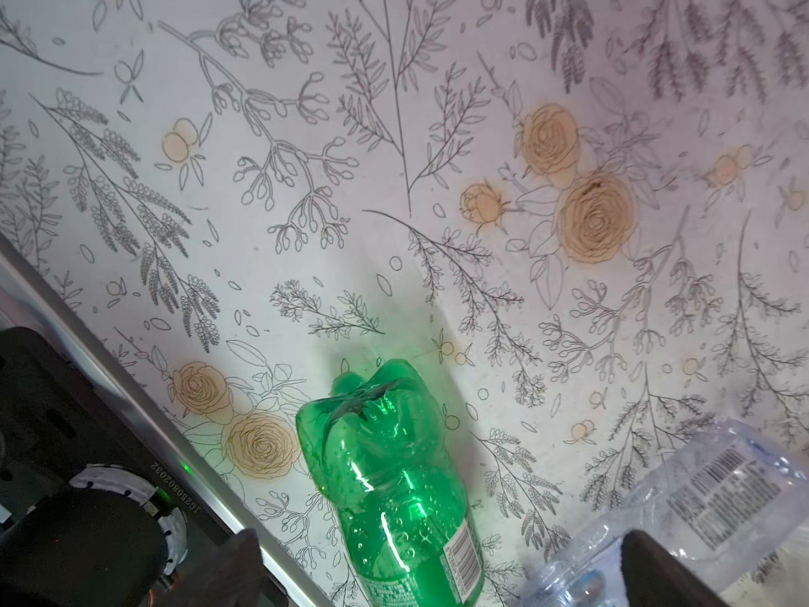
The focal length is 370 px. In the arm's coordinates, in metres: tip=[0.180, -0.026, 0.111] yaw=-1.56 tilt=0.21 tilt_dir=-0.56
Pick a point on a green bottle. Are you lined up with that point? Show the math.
Green bottle: at (372, 430)
Spot straight below the gripper: (425, 385)
Gap right in the image ≈ -0.022 m
Gap up in the image ≈ 0.001 m
Image right, in the arm's axes = (cos(yaw), sin(yaw)) = (cos(-1.56), sin(-1.56)) = (0.011, -1.000)
Image up, in the arm's axes = (-sin(yaw), cos(yaw)) = (1.000, 0.011)
Move = gap right · image right + gap up · image up = -0.022 · (0.011, -1.000) + 0.001 · (1.000, 0.011) = (0.001, 0.022) m
New position = tip + move = (0.180, -0.026) + (0.001, 0.022) = (0.181, -0.004) m
Length of the move = √(0.001² + 0.022²) = 0.022 m
Lined up (within 0.02 m)? 0.022 ≥ 0.02, so no
